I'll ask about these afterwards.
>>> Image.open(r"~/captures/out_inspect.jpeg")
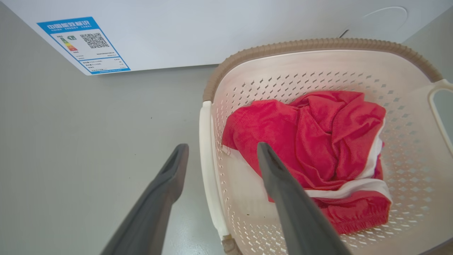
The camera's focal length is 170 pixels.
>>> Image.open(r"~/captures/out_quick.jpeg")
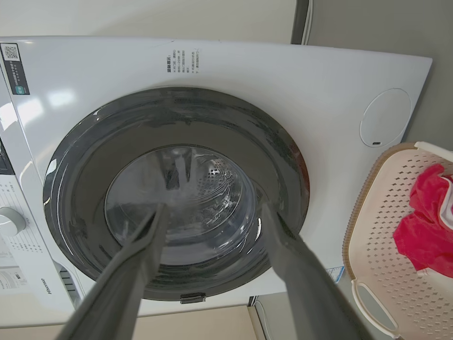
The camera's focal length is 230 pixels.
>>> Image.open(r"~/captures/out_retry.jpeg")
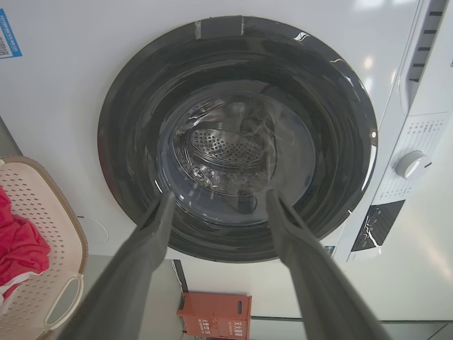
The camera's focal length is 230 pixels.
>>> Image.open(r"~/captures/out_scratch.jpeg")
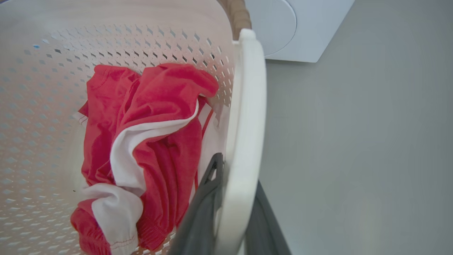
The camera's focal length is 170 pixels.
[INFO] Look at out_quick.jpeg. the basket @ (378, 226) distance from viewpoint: 21 inches.
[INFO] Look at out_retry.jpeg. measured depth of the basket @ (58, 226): 21 inches.
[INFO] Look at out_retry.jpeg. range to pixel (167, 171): 22 inches.
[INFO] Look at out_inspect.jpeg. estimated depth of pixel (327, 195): 9 inches.
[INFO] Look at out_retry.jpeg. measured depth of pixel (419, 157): 19 inches.
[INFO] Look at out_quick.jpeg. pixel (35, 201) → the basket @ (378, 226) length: 29 inches.
